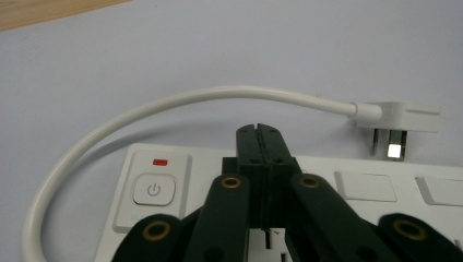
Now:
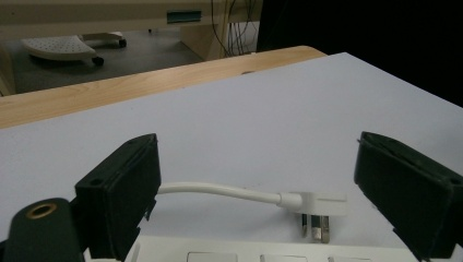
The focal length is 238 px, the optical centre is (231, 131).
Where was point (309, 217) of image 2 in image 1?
[385, 133]
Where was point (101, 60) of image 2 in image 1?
out of view
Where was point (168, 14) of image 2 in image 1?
out of view
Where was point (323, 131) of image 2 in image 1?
[394, 34]
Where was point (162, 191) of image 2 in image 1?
[211, 97]
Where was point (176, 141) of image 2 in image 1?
[214, 44]
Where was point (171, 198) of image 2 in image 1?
[217, 109]
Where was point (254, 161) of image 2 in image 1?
[310, 68]
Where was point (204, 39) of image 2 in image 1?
out of view
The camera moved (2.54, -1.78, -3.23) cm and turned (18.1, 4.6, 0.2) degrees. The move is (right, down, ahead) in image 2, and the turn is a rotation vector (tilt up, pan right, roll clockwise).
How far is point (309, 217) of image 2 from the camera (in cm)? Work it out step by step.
Match in image 1: (385, 133)
Lens distortion: small
Without the rotation = (385, 133) rotated by (-18.1, -4.6, -0.2) degrees = (366, 209)
Disparity in x = 366 - 309 = 57 px
Pixels from centre = 366 - 231 = 135 px
Depth = (focal length * move right - pixels from centre * move ahead) / disparity = (238 * 2.54 - 135 * (-3.23)) / 57 = (604.52 - (-436.05)) / 57 = 1040.57 / 57 = 18.3 cm
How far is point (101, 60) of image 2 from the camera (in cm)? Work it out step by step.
Match in image 1: out of view, so can't triangulate
Estimated depth: about 156.0 cm
